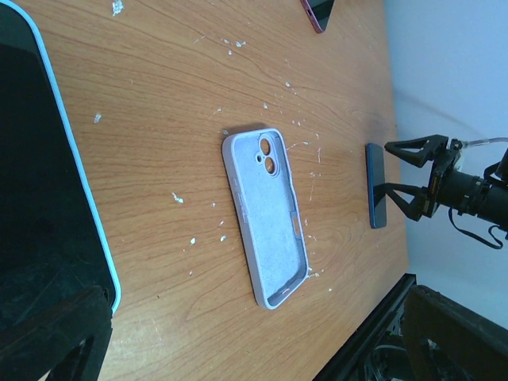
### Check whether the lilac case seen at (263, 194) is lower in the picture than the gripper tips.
No.

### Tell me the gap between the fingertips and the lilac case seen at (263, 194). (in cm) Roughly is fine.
Distance is 19 cm.

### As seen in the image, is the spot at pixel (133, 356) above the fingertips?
No.

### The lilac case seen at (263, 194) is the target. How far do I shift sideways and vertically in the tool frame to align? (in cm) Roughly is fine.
Move 1 cm to the right and 5 cm down.

